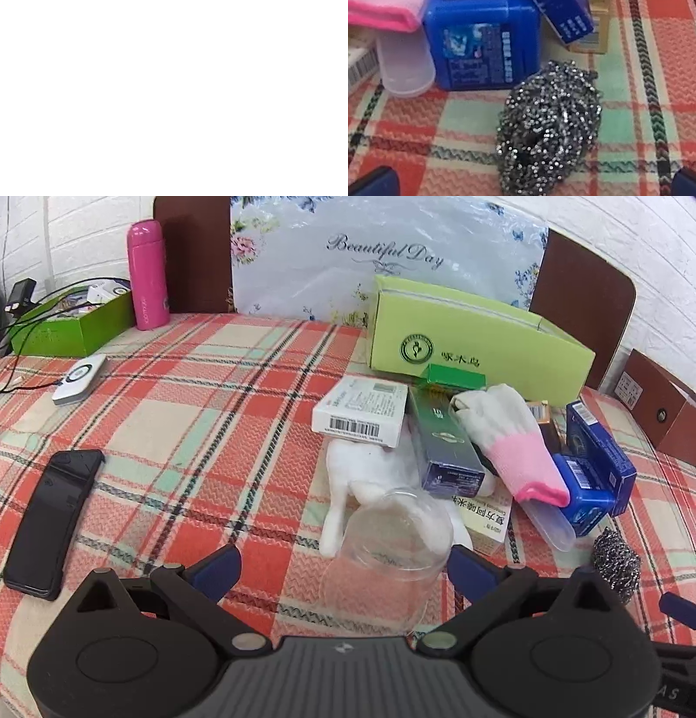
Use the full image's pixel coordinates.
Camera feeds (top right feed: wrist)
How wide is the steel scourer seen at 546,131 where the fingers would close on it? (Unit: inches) 1.7 inches
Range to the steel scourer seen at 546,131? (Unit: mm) The depth is 168 millimetres.
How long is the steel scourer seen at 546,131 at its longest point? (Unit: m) Estimated 0.061 metres.
